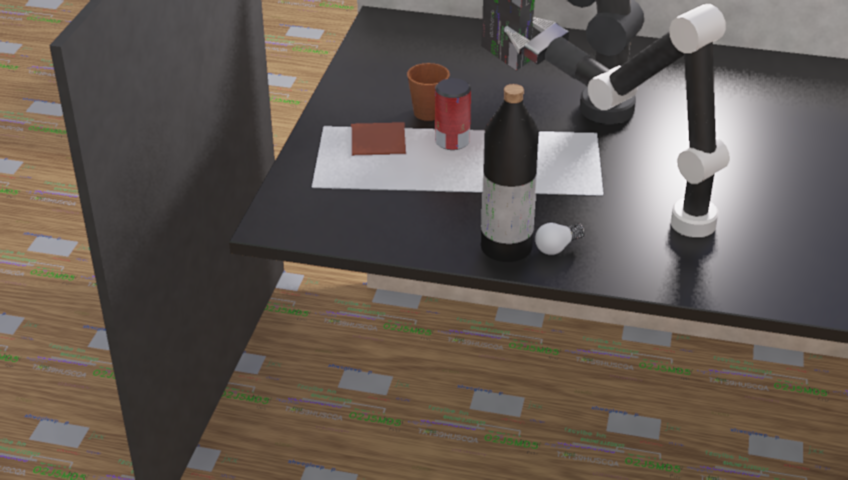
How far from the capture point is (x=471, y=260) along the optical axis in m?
2.235

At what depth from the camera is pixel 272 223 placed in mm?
2317

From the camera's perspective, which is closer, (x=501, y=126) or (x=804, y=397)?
(x=501, y=126)

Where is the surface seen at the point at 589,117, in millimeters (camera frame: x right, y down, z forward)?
(320, -237, 2571)

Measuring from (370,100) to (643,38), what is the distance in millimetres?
625

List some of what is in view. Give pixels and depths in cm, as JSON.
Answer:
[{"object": "bottle", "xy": [509, 180], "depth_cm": 212.9}, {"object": "tile", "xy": [378, 139], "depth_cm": 251.4}]

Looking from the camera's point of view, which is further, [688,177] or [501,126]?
[688,177]

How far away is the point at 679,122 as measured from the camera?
8.436 ft

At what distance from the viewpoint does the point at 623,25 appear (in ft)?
7.988

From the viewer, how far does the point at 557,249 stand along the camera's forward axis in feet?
7.288

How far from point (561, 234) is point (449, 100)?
0.367 meters

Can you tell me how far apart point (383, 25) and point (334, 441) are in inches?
37.04

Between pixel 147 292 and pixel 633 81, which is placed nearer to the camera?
pixel 633 81

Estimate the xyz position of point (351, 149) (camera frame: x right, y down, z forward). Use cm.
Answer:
(-13.6, -16.9, 248.7)

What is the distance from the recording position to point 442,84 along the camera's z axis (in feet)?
8.026

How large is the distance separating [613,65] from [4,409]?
5.358ft

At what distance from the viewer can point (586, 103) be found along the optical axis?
2565 mm

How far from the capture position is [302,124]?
8.422ft
